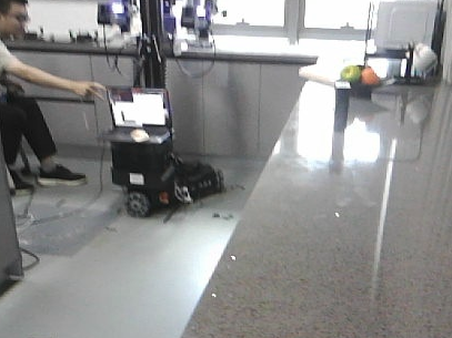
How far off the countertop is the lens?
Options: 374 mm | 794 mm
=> 374 mm
